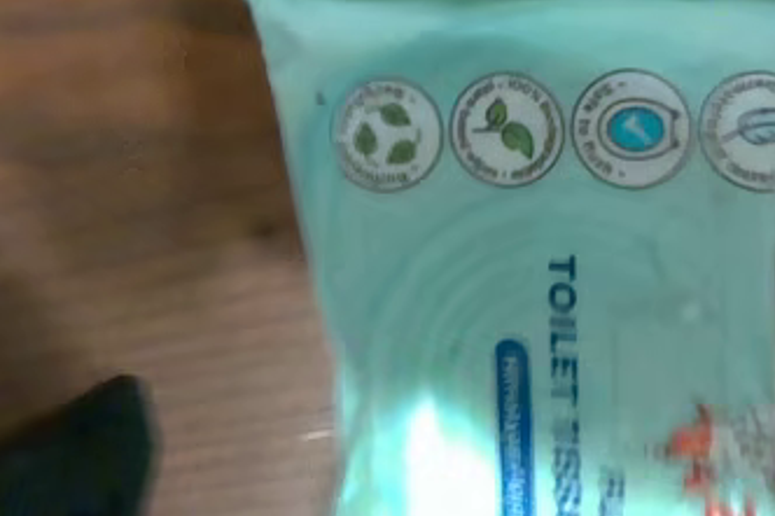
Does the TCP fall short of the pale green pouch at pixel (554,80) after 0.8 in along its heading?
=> No
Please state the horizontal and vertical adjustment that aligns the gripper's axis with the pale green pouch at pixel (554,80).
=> Right: 0.3 in, up: 1.6 in
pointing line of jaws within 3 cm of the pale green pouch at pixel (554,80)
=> No
